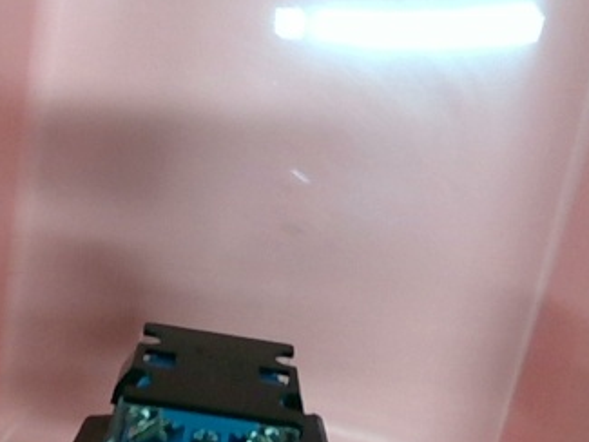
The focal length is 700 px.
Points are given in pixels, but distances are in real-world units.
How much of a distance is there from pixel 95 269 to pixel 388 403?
0.14 m

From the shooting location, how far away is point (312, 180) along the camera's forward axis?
285 millimetres

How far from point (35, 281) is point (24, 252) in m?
0.01

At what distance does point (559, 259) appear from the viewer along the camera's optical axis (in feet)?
0.94

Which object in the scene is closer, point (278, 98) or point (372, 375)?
point (278, 98)

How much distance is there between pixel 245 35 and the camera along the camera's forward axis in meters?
0.27

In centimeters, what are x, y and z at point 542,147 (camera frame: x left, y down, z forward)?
(-9.7, -2.9, 28.2)

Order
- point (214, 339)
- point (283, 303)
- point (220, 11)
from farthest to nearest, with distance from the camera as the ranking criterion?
point (283, 303), point (220, 11), point (214, 339)

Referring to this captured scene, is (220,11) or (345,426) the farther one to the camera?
(345,426)

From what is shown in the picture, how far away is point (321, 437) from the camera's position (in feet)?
0.50

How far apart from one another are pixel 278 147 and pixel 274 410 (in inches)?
6.27

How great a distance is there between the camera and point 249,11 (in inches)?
10.68

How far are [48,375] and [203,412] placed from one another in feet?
0.64

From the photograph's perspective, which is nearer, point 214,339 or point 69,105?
point 214,339

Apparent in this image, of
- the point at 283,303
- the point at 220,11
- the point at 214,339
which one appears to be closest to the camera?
the point at 214,339

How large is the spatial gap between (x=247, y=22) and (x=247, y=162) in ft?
0.18

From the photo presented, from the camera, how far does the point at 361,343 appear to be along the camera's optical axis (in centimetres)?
30.0

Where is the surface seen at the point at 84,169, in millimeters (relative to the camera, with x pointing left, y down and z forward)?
(87, -21, 285)

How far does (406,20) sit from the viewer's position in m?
0.27

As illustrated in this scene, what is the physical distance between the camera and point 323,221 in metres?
0.29

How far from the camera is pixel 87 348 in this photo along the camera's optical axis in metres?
0.30

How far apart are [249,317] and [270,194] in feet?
0.18

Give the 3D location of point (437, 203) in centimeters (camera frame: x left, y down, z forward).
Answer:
(-5.7, -0.7, 28.7)
